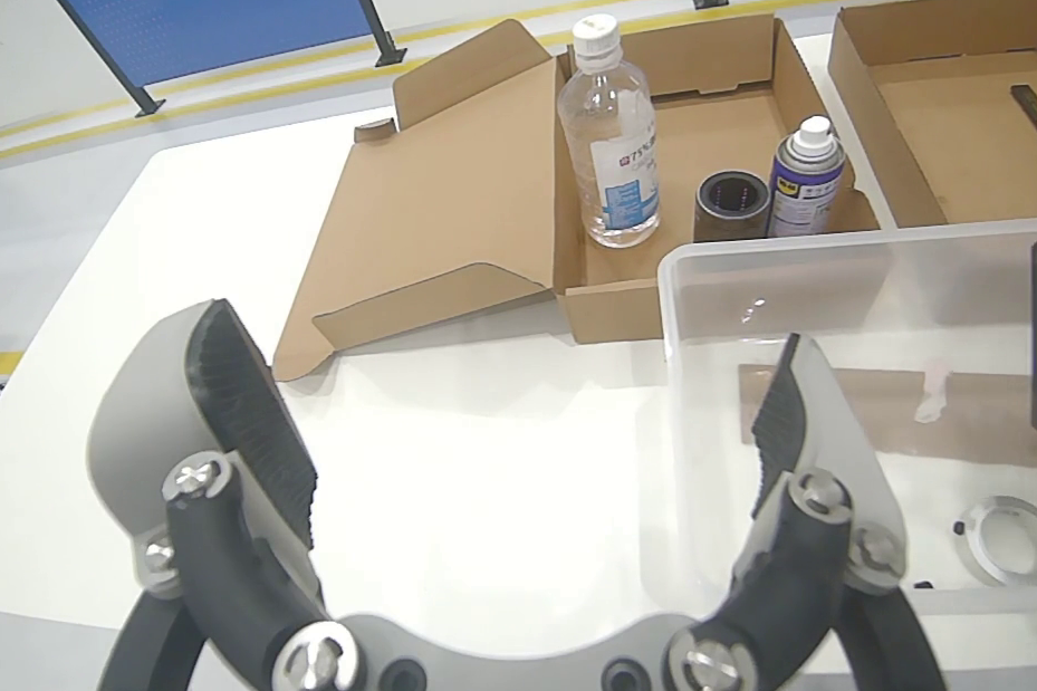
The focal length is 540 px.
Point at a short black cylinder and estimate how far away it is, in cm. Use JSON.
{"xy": [730, 209], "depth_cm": 39.2}
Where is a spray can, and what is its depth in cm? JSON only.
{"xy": [809, 160], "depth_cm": 34.1}
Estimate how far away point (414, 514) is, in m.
0.368
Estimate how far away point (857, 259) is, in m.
0.308
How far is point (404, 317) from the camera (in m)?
0.407
